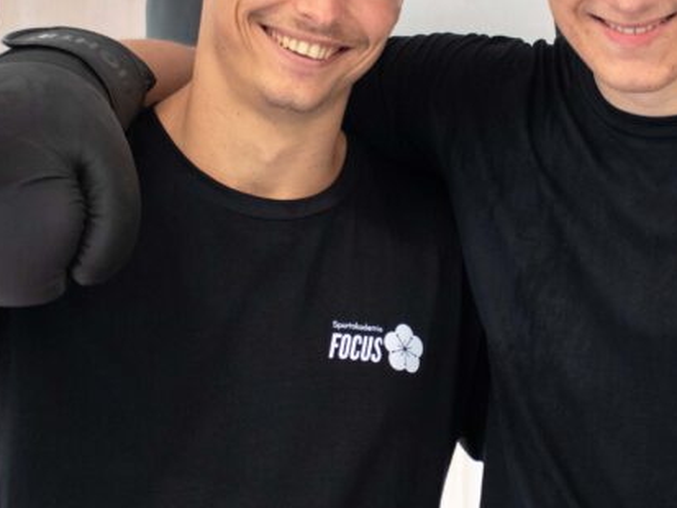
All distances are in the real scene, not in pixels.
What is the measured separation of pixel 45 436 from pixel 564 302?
516 mm

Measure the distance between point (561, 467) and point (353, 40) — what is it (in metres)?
0.47

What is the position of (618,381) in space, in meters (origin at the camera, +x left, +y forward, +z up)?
(-0.27, 1.57, -0.12)

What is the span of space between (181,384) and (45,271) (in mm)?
280

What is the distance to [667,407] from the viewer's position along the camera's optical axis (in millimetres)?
1563

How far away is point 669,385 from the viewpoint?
5.13ft

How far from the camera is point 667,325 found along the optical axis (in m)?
1.56

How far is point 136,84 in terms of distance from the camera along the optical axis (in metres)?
1.63

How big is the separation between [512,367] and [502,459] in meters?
0.11

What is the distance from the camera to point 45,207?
4.42 ft

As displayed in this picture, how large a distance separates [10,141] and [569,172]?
56 centimetres

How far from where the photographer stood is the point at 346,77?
164cm

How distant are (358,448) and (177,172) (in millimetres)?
327

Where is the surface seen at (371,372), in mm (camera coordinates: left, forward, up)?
(-33, 1654, -118)

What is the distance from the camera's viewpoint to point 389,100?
1787mm

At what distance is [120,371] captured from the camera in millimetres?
1602

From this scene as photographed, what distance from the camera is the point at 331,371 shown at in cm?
164

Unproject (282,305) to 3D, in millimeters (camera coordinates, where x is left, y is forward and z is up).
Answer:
(55, 1635, -51)
